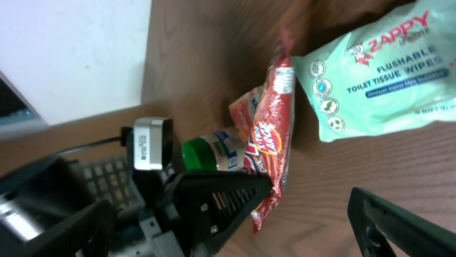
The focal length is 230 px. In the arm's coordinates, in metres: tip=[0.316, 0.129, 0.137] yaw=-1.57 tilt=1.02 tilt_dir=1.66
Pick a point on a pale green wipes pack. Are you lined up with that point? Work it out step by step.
Pale green wipes pack: pixel (377, 78)
Going straight down, the gripper lands at: (387, 133)
Offset right in the picture ≈ -0.014 m
Offset up in the picture ≈ 0.035 m
Picture right, in the arm's axes = (cos(yaw), sin(yaw)) = (cos(-1.57), sin(-1.57)) = (0.001, -1.000)
Picture up, in the arm's axes = (-sin(yaw), cos(yaw)) = (1.000, 0.001)
Move = offset right × picture right + offset up × picture up = -0.014 × (0.001, -1.000) + 0.035 × (1.000, 0.001) = (0.035, 0.014) m
Target = tip + move = (0.316, 0.129) + (0.035, 0.014) = (0.351, 0.143) m
Distance to move = √(0.035² + 0.014²) = 0.038 m
Lined up (within 0.02 m)? 0.038 ≥ 0.02, so no
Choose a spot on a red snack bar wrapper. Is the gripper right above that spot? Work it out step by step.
Red snack bar wrapper: pixel (266, 159)
Going straight down, the gripper lands at: (387, 133)
Offset right in the picture ≈ -0.057 m
Offset up in the picture ≈ -0.038 m
Picture right, in the arm's axes = (cos(yaw), sin(yaw)) = (cos(-1.57), sin(-1.57)) = (0.001, -1.000)
Picture up, in the arm's axes = (-sin(yaw), cos(yaw)) = (1.000, 0.001)
Move = offset right × picture right + offset up × picture up = -0.057 × (0.001, -1.000) + (-0.038) × (1.000, 0.001) = (-0.038, 0.057) m
Target = tip + move = (0.316, 0.129) + (-0.038, 0.057) = (0.278, 0.186) m
Distance to move = √((-0.038)² + 0.057²) = 0.069 m
Lined up (within 0.02 m)? 0.069 ≥ 0.02, so no
